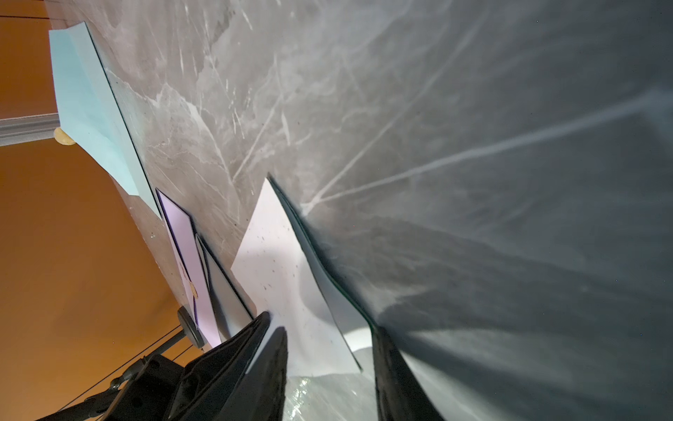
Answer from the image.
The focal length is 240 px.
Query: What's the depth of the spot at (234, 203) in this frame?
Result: The spot at (234, 203) sits about 6.0 inches away.
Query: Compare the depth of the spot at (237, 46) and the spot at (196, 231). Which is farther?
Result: It's the spot at (196, 231).
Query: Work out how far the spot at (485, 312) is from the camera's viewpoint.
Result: I'd say 2.6 inches.
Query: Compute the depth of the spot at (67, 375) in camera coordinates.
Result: 23.2 inches or so.
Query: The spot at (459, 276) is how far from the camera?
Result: About 2.6 inches.
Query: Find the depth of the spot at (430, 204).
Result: The spot at (430, 204) sits about 2.5 inches away.
